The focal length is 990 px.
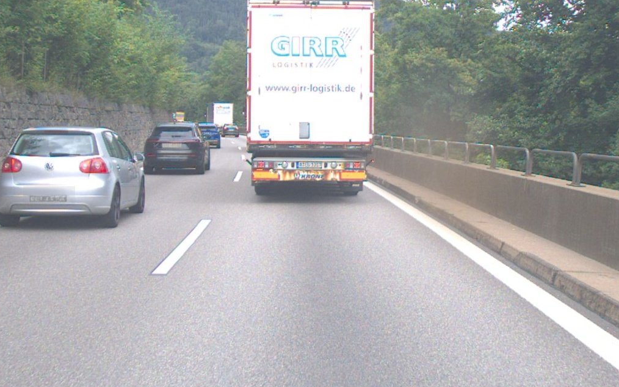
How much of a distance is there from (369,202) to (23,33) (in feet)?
34.0

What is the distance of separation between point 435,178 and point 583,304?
13.9 m

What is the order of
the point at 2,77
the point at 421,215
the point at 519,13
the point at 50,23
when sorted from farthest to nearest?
the point at 519,13 > the point at 50,23 > the point at 2,77 > the point at 421,215

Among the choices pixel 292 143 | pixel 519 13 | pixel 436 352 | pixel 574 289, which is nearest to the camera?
pixel 436 352

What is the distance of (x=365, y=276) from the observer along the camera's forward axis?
409 inches

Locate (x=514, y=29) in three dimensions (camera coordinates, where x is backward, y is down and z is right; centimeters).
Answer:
(-3673, -587, 772)

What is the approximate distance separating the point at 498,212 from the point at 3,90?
12.2 meters

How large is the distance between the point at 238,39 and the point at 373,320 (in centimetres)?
1169

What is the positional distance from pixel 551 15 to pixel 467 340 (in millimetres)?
32301

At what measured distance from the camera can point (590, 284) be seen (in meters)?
8.88

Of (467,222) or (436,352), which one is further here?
(467,222)

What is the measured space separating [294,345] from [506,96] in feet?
108

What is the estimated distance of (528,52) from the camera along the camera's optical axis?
1338 inches

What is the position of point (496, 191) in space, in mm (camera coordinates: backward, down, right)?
(-16241, -29, 3095)

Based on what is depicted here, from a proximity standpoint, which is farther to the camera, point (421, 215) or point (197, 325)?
point (421, 215)

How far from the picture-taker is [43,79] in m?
26.2

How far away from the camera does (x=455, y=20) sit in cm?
5424

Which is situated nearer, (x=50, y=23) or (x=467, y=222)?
(x=467, y=222)

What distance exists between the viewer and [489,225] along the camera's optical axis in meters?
14.1

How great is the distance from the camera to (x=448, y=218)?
660 inches

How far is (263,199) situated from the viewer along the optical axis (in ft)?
69.6

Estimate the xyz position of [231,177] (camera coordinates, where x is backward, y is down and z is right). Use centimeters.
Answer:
(-3002, -46, -239)

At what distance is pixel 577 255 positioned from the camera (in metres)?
11.1
